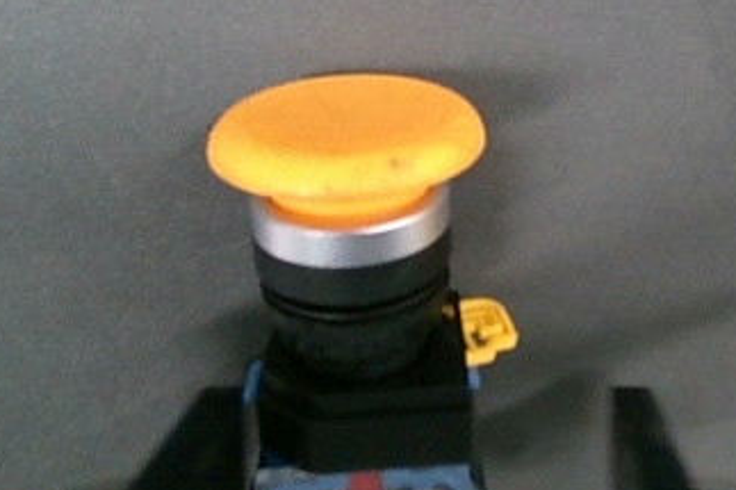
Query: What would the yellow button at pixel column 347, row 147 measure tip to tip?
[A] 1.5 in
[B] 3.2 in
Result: A
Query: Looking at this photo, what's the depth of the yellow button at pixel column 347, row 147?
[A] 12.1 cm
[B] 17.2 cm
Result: A
